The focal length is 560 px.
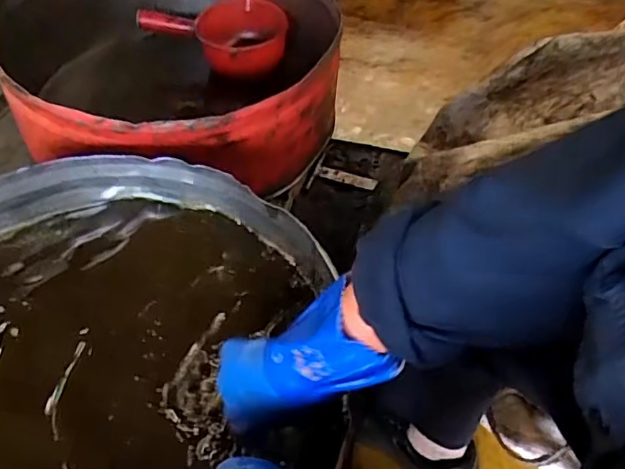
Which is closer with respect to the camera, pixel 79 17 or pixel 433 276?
pixel 433 276

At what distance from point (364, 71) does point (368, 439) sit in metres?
0.902

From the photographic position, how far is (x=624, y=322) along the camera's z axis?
0.911ft

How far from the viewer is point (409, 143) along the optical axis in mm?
1251

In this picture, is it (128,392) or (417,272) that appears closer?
(417,272)

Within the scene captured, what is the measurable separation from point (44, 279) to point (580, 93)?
2.553 ft

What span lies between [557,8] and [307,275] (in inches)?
46.39

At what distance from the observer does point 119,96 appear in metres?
1.179

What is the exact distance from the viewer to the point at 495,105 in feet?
3.120

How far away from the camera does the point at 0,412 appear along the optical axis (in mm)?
545

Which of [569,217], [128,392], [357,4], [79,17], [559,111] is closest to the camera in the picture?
[569,217]

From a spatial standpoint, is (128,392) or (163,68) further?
(163,68)

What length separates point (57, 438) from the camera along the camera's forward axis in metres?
0.536

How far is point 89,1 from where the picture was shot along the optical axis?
107.6 centimetres

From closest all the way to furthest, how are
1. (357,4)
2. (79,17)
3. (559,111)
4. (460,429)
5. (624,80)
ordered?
(460,429), (624,80), (559,111), (79,17), (357,4)

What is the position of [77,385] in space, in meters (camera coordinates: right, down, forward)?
(-0.254, 0.163, 0.579)

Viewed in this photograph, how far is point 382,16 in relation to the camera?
1515 mm

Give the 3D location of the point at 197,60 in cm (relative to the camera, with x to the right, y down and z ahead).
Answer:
(-25.0, -37.3, 122.8)

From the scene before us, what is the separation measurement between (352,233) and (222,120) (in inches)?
16.89

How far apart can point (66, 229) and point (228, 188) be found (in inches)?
8.93

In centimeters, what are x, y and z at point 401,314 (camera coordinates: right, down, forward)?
(6.5, 5.9, 40.5)

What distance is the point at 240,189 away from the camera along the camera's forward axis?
0.695 meters

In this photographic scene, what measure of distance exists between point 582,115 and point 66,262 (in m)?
0.724
